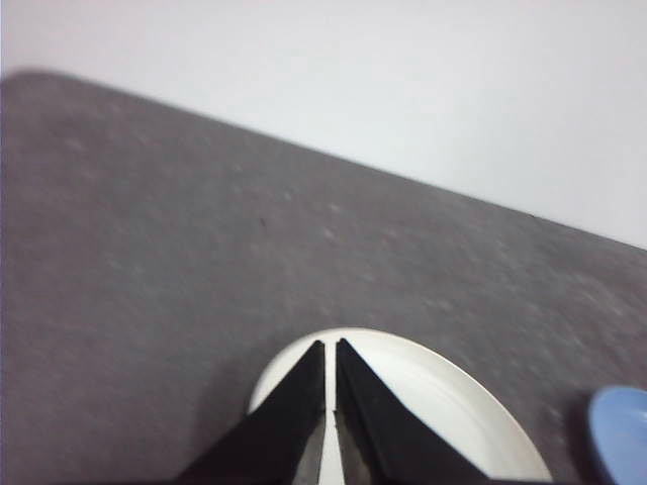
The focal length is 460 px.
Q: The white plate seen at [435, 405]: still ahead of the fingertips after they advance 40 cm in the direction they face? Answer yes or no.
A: No
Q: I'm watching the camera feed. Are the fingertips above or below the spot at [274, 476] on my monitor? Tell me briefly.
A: The fingertips appear above the spot at [274, 476] in the camera image.
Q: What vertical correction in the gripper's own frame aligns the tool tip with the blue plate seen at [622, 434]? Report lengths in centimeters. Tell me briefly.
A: The gripper should go 21.7 cm down.
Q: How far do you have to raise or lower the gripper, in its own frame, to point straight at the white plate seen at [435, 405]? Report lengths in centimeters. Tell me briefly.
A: The gripper should go 16.8 cm down.
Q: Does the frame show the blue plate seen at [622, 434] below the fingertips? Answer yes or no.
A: Yes.
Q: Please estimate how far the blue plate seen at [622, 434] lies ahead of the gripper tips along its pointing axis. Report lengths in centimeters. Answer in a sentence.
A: Along the gripper's pointing direction, the blue plate seen at [622, 434] lies ahead of the fingertips by 20.2 cm.
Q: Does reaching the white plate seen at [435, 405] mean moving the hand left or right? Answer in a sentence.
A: Relative to the gripper, the white plate seen at [435, 405] is on the right.
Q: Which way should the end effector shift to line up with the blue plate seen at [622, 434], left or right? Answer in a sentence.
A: The blue plate seen at [622, 434] lies to the gripper's right.
